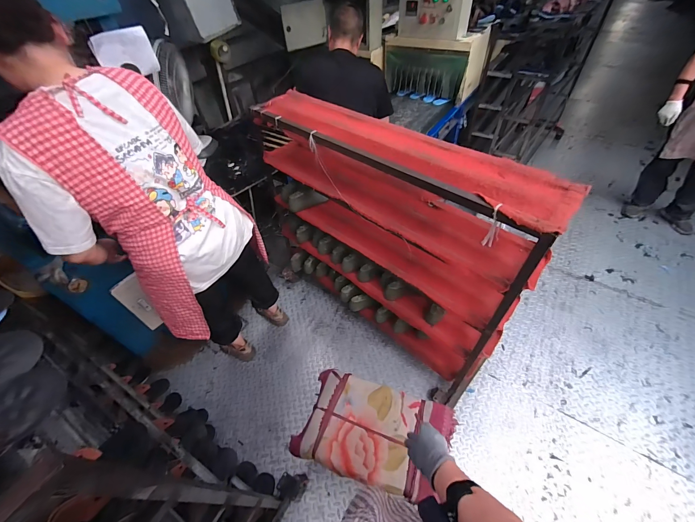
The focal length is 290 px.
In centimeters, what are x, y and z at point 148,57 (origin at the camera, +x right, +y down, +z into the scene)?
(-80.6, -82.4, 119.2)

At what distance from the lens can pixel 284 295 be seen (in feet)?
6.218

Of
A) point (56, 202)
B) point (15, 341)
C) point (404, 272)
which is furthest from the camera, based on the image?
point (404, 272)

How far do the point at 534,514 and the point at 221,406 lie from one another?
1416mm

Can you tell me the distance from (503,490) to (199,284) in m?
1.442

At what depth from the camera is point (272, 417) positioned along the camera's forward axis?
142.4 centimetres

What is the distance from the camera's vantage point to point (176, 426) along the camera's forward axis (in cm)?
100.7

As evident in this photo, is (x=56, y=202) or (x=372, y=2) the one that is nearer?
(x=56, y=202)

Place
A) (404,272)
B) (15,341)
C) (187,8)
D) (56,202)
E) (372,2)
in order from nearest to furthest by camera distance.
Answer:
(15,341)
(56,202)
(404,272)
(187,8)
(372,2)

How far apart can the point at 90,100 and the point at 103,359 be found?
4.385 ft

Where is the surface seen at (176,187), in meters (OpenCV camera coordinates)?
(-0.498, -0.213, 0.859)

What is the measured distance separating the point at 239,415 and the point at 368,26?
2.402 meters

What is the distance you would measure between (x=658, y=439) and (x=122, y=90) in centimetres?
240.0

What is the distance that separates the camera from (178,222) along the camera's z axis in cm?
89.3

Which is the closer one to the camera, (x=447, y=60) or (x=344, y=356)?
(x=344, y=356)

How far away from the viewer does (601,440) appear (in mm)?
1315

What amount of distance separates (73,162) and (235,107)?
5.733 ft

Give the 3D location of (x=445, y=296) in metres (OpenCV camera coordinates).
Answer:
(0.364, 0.133, 1.087)

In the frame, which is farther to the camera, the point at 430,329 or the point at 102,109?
the point at 430,329

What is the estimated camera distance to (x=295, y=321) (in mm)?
1763

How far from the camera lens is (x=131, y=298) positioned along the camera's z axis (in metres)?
1.334

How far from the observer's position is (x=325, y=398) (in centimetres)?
101.2

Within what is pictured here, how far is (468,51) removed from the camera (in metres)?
1.833
